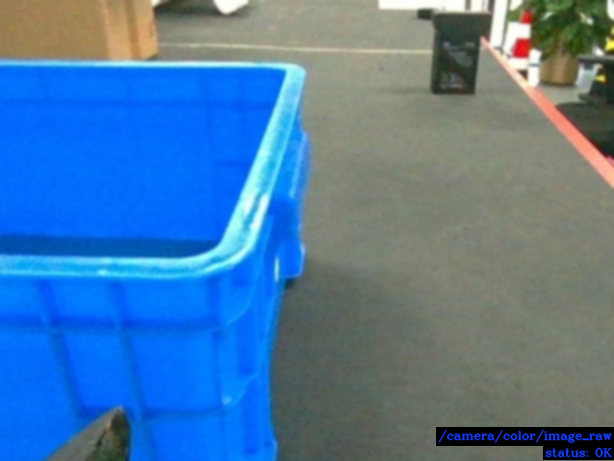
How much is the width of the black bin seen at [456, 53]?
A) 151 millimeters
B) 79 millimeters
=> B)
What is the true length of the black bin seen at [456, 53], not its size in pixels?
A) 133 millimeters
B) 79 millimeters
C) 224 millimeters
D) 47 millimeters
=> A)
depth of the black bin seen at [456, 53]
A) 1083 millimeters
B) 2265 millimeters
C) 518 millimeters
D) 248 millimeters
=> A)
